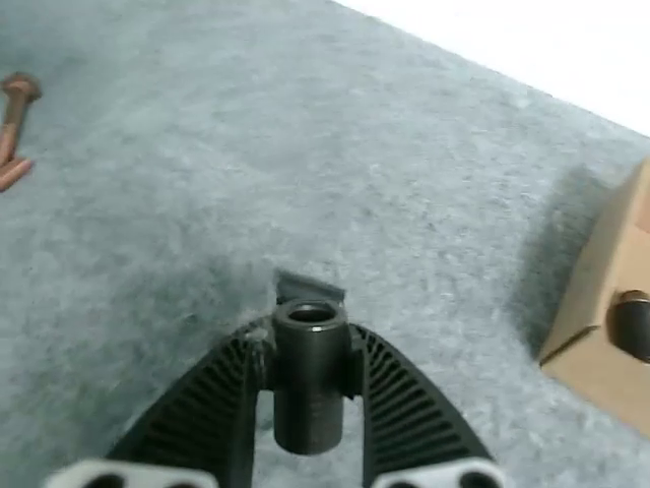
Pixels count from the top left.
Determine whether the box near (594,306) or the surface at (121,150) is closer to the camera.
box near (594,306)
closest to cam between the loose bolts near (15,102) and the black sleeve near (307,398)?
black sleeve
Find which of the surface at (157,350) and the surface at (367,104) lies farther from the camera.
surface at (367,104)
